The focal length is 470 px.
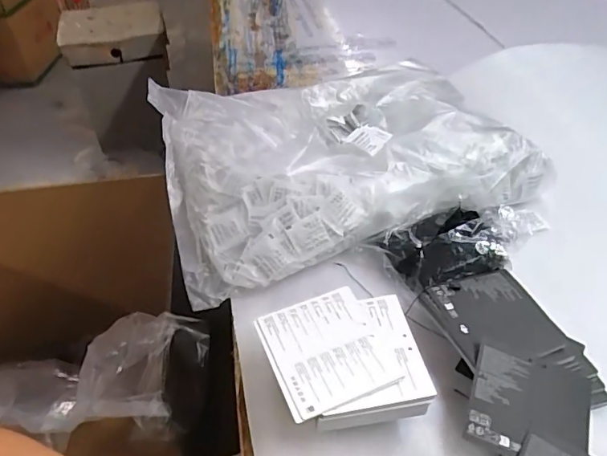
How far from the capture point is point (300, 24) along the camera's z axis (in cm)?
126.7

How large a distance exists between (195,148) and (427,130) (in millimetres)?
304

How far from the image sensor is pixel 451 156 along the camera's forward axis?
614 millimetres

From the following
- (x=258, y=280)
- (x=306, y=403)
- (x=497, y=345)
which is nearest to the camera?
(x=306, y=403)

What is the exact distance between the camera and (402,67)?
0.818 m

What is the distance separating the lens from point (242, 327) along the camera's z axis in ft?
1.583

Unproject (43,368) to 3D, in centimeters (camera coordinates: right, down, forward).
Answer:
(-55.3, 30.0, 101.1)

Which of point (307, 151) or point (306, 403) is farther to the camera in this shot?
point (307, 151)

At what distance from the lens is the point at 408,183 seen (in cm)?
54.5

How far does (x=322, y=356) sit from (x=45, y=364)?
0.865 metres

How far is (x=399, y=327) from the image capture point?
1.375 ft

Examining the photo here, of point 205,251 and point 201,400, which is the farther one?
point 201,400

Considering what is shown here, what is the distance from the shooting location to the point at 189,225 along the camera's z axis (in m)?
0.557

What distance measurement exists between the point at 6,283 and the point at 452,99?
3.658 feet

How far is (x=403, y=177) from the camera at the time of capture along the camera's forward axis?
548mm

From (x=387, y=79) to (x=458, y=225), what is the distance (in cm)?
35.8

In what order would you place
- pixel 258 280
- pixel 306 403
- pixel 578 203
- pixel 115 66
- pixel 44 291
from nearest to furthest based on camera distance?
pixel 306 403
pixel 258 280
pixel 578 203
pixel 44 291
pixel 115 66

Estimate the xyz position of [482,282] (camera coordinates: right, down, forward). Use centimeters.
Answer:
(18.4, 5.7, 48.9)

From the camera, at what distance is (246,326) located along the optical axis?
0.482 metres

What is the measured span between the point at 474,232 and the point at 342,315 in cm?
18.4

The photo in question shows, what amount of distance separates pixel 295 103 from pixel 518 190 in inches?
12.64

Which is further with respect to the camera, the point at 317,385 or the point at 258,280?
the point at 258,280

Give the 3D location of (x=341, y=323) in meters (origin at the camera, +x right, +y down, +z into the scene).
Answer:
(0.034, 0.084, 0.420)
